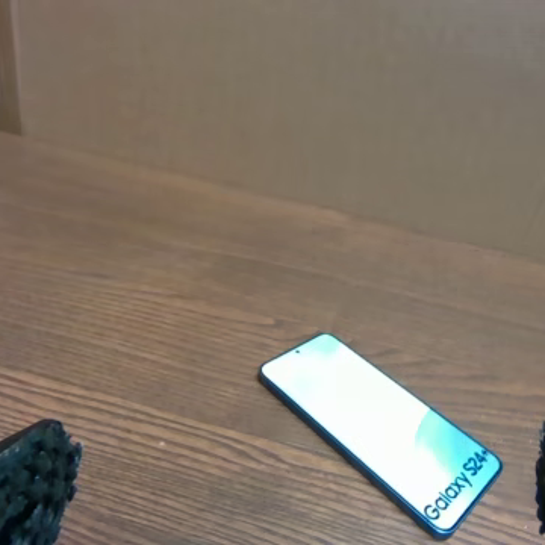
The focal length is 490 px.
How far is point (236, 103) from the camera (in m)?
0.59
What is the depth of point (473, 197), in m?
0.59
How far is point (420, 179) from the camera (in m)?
0.59
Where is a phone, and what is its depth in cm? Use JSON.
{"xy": [435, 470], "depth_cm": 29.4}
